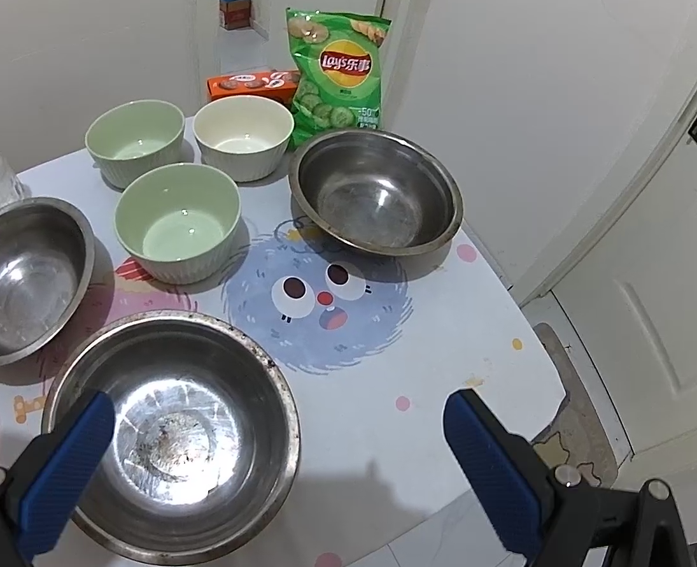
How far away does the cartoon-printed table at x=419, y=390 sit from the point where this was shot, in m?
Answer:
About 0.330 meters.
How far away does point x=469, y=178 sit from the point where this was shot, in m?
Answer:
About 1.283 meters.
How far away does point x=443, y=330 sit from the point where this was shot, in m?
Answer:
About 0.366 meters.
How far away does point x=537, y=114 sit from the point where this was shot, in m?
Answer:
About 0.946 meters.
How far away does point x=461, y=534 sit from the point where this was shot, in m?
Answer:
About 0.879 meters.
